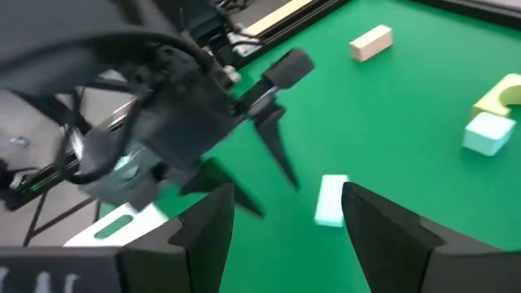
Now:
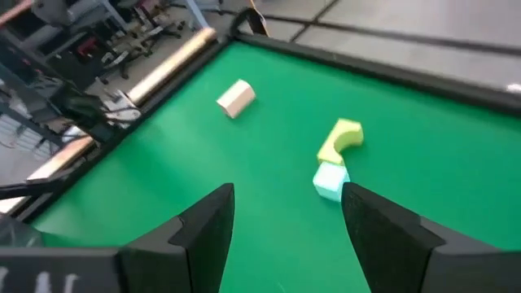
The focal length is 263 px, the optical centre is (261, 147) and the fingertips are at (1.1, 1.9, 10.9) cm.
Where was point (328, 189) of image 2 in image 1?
[486, 136]
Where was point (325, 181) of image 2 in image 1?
[484, 130]
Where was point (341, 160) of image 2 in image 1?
[508, 112]
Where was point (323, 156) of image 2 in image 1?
[483, 107]
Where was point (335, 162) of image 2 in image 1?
[500, 113]
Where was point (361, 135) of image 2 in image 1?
out of view
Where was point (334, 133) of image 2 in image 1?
[501, 85]
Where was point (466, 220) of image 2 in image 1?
out of view
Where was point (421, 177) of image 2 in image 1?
out of view
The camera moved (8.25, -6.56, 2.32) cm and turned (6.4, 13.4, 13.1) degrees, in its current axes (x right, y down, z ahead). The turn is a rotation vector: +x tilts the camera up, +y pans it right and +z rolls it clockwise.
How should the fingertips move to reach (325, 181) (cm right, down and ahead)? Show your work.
Same point in image 1: (484, 130)
Lens distortion: small
With the camera's turn undone = (484, 130) rotated by (-6.4, -13.4, -13.1) degrees = (389, 123)
Shift in x = 389 − 325 = 64 px
Pixels from centre = 389 − 261 = 128 px
Depth = (focal length × move right − pixels from centre × move ahead) ÷ shift = (263 × 8.25 − 128 × 2.32) ÷ 64 = (2169.75 − 296.96) ÷ 64 = 1872.79 ÷ 64 = 29.3 cm
Right of the camera = (x − centre x) × depth ÷ focal length = (325 − 261) × 29.3 ÷ 263 = 7.1 cm
Down from the camera = (y − centre y) × depth ÷ focal length = (181 − 147) × 29.3 ÷ 263 = 3.8 cm
Offset = (right, down, depth) − fingertips = (7.1, 3.8, 29.3) − (1.1, 1.9, 10.9) = (6.0, 1.9, 18.4) cm
Is that point where the fingertips would close? no
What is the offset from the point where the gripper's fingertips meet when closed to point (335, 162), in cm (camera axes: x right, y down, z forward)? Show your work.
Same point in image 1: (500, 113)
Lens distortion: small
With the camera's turn undone = (500, 113) rotated by (-6.4, -13.4, -13.1) degrees = (396, 107)
Shift in x = 396 − 335 = 61 px
Pixels from centre = 396 − 261 = 135 px
Depth = (focal length × move right − pixels from centre × move ahead) ÷ shift = (263 × 8.25 − 135 × 2.32) ÷ 61 = (2169.75 − 313.2) ÷ 61 = 1856.55 ÷ 61 = 30.4 cm
Right of the camera = (x − centre x) × depth ÷ focal length = (335 − 261) × 30.4 ÷ 263 = 8.6 cm
Down from the camera = (y − centre y) × depth ÷ focal length = (162 − 147) × 30.4 ÷ 263 = 1.7 cm
Offset = (right, down, depth) − fingertips = (8.6, 1.7, 30.4) − (1.1, 1.9, 10.9) = (7.5, -0.2, 19.5) cm
Is that point where the fingertips would close? no
